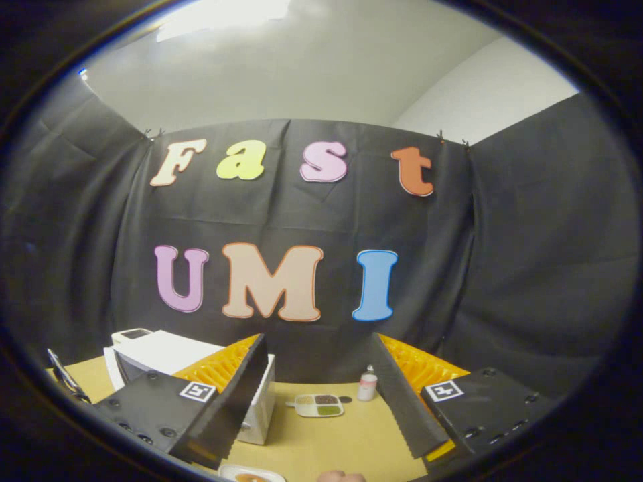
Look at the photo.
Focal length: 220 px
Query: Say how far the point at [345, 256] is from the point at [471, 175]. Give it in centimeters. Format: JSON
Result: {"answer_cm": 79.0}
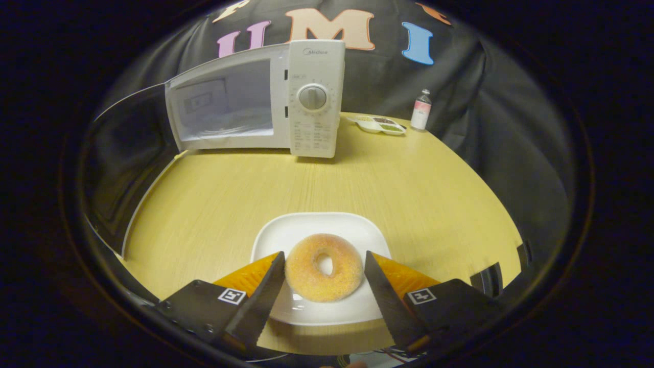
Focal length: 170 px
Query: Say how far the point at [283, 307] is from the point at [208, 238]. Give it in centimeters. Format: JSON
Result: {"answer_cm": 13.3}
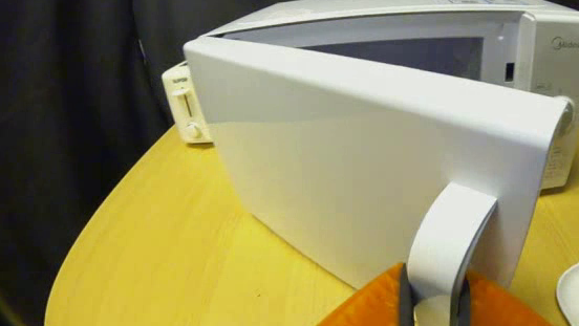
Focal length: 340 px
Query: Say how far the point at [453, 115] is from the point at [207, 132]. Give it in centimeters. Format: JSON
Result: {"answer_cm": 58.4}
